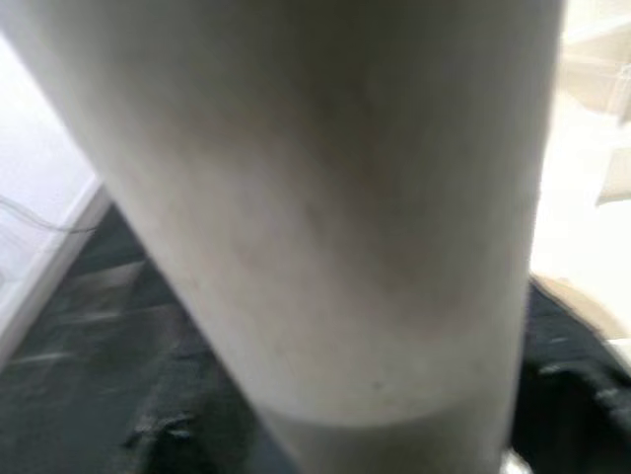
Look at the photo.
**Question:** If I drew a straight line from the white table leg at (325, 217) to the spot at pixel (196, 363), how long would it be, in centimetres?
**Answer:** 3.5 cm

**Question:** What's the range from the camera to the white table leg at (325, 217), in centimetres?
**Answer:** 4.3 cm

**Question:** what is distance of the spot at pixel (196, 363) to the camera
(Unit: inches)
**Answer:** 2.5 in

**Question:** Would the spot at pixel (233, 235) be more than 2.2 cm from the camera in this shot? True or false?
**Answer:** True

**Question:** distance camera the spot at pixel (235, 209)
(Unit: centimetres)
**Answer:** 4.3 cm

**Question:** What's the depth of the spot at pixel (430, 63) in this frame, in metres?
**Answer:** 0.038 m

